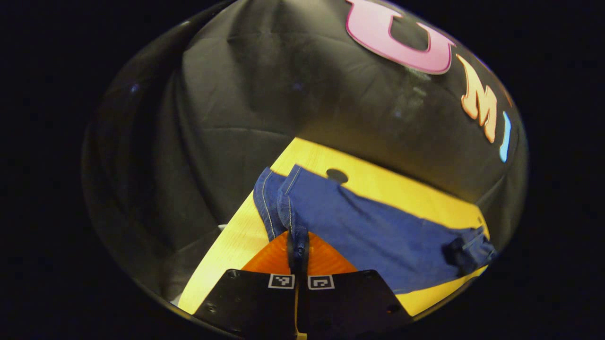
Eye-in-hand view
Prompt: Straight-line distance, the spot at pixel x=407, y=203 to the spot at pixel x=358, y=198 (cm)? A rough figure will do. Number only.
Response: 17

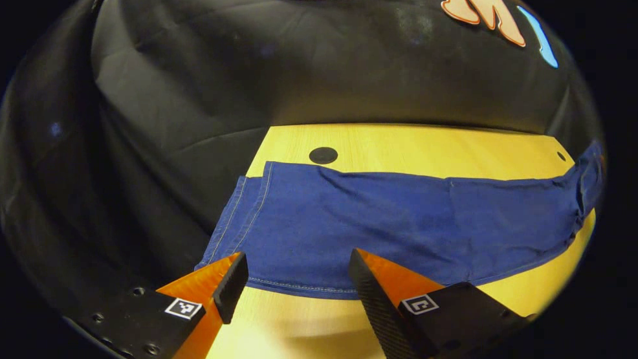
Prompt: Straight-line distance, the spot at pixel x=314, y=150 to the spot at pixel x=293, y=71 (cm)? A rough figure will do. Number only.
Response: 19

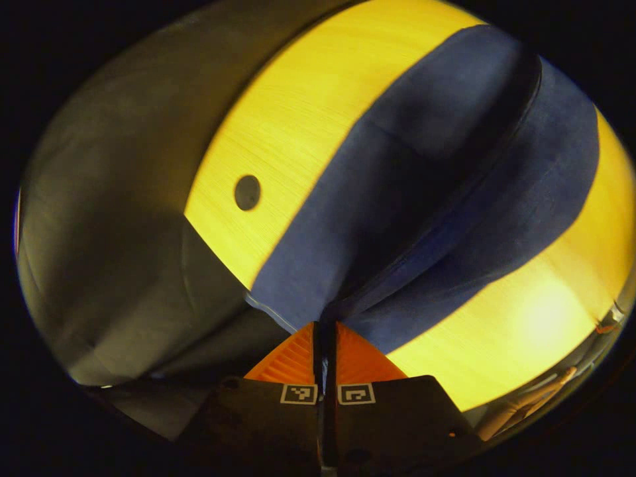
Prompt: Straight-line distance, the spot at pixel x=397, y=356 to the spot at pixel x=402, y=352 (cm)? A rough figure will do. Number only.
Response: 1

